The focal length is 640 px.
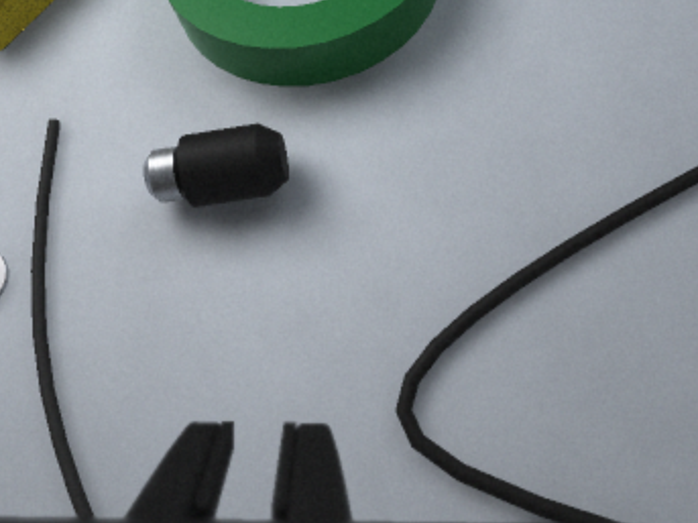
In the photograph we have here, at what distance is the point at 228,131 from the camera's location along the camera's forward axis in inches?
8.26

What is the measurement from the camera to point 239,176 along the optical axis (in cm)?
20.6

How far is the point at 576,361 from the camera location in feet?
0.65

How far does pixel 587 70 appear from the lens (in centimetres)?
22.8

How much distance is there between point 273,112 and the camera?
23.7 centimetres

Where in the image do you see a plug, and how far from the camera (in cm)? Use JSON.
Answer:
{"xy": [218, 165], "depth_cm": 20.5}

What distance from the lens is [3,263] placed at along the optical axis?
0.23m

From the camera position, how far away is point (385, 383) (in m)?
0.20

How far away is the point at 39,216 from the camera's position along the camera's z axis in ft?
0.75

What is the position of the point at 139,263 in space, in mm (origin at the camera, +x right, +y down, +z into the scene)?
(-73, 0, 224)

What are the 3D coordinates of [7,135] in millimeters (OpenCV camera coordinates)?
(-136, -50, 248)
